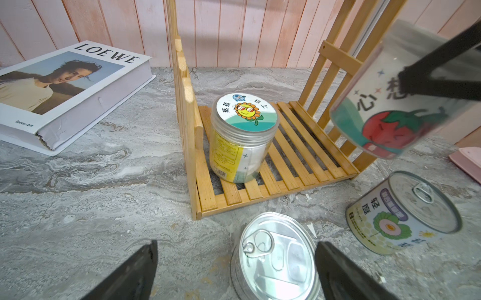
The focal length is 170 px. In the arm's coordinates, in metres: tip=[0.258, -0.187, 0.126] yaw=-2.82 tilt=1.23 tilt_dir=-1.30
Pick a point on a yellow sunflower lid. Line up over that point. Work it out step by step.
Yellow sunflower lid: at (246, 111)
Going straight down, the gripper lands at: (219, 283)
Gap right in the picture ≈ 0.013 m
Gap up in the picture ≈ 0.141 m
Picture right, in the arm's axes = (cos(yaw), sin(yaw)) = (cos(-2.82), sin(-2.82)) = (-0.949, -0.316)
Picture up, in the arm's axes = (-sin(yaw), cos(yaw)) = (0.316, -0.949)
Move = gap right × picture right + gap up × picture up = 0.013 × (-0.949, -0.316) + 0.141 × (0.316, -0.949) = (0.032, -0.138) m
Goal = tip + move = (0.258, -0.187) + (0.032, -0.138) = (0.290, -0.325) m
Distance to move = √(0.032² + (-0.138)²) = 0.142 m
Lined up before the move (within 0.02 m)? 0.142 ≥ 0.02, so no
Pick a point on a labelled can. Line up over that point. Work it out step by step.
Labelled can: at (404, 214)
Going straight down, the gripper lands at: (219, 283)
Gap right in the picture ≈ 0.191 m
Gap up in the picture ≈ 0.051 m
Picture right, in the arm's axes = (cos(yaw), sin(yaw)) = (cos(-2.82), sin(-2.82)) = (-0.949, -0.316)
Picture up, in the arm's axes = (-sin(yaw), cos(yaw)) = (0.316, -0.949)
Move = gap right × picture right + gap up × picture up = 0.191 × (-0.949, -0.316) + 0.051 × (0.316, -0.949) = (-0.165, -0.109) m
Goal = tip + move = (0.258, -0.187) + (-0.165, -0.109) = (0.093, -0.296) m
Distance to move = √((-0.165)² + (-0.109)²) = 0.198 m
Lined up before the move (within 0.02 m)? 0.198 ≥ 0.02, so no
